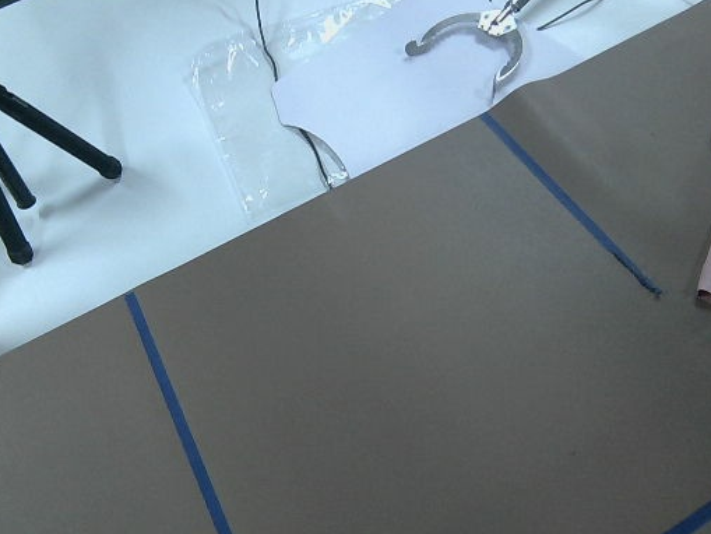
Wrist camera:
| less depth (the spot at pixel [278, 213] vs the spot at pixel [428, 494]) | The spot at pixel [428, 494] |
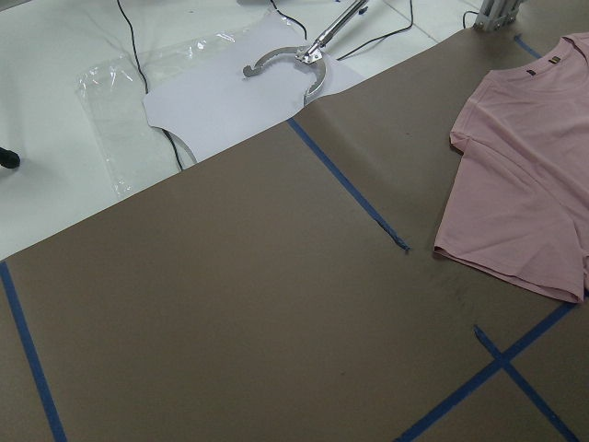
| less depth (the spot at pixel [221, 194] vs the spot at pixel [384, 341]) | The spot at pixel [384, 341] |
